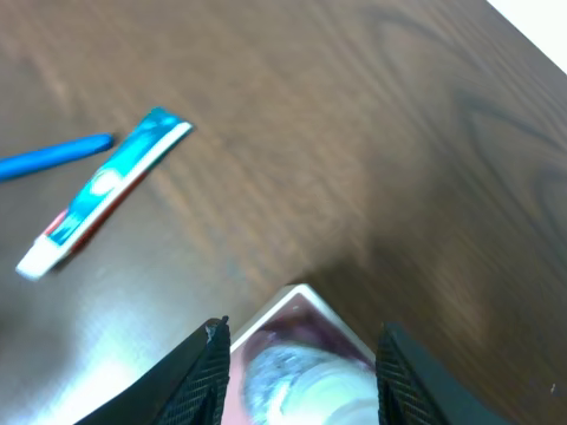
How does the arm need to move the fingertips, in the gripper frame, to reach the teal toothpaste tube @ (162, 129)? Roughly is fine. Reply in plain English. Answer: Approximately 10 centimetres to the left, 1 centimetre up and 21 centimetres forward.
